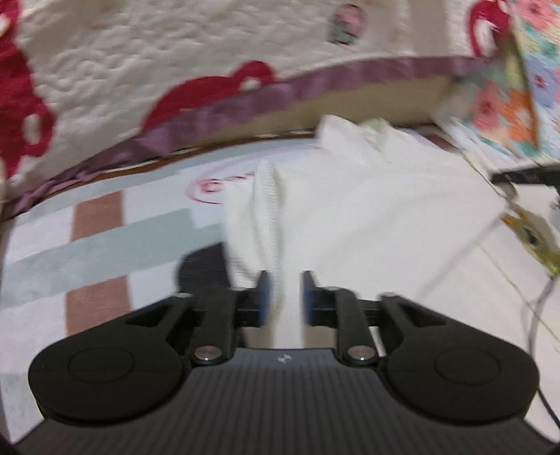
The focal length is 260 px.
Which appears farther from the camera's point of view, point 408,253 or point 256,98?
point 256,98

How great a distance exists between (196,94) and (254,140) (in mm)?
118

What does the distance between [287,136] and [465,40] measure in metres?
0.496

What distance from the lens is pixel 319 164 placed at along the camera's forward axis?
12.17 inches

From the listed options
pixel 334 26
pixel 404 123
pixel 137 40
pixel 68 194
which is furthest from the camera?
pixel 404 123

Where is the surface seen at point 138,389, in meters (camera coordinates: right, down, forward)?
(-0.034, 0.040, 0.043)

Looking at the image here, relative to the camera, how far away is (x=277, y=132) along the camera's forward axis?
401mm

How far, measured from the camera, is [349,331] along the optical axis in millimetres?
71

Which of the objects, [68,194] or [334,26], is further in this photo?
[334,26]

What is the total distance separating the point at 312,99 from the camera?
38.1 centimetres

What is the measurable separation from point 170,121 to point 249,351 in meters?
0.322

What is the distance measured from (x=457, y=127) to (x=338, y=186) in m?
0.533

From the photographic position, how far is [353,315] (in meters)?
0.081

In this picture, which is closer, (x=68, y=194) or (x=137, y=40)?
(x=137, y=40)

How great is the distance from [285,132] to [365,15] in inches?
9.68

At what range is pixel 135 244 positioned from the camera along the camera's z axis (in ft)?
0.724

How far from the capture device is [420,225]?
0.255 metres

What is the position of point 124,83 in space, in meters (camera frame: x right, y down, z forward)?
(-0.191, -0.161, 0.240)

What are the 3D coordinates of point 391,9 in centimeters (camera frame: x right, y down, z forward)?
(18.5, -35.6, 31.1)

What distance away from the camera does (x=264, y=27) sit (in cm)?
27.4

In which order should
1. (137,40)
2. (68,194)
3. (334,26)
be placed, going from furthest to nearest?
1. (334,26)
2. (68,194)
3. (137,40)

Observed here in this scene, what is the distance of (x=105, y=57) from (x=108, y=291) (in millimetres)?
257

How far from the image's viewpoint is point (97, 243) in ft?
0.701
